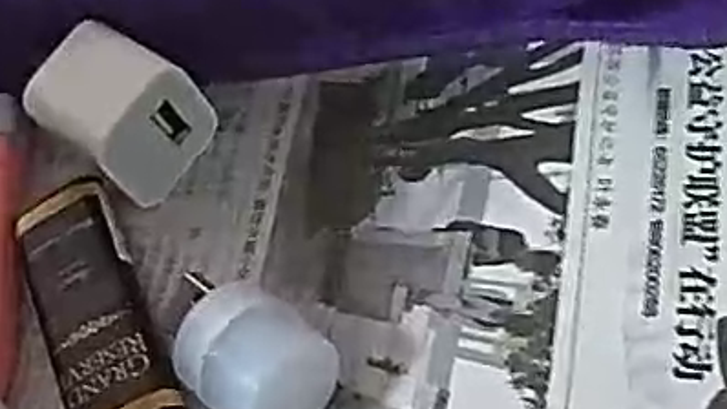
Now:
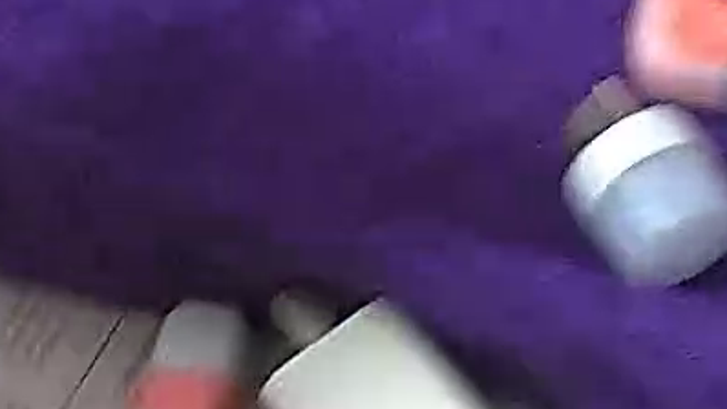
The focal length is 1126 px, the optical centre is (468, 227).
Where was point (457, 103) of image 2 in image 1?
out of view
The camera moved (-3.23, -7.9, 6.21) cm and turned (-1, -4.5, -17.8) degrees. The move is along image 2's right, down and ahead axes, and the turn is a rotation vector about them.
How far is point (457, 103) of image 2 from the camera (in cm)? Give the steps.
Same point in image 1: out of view, so can't triangulate
Estimated depth ≈ 21.4 cm
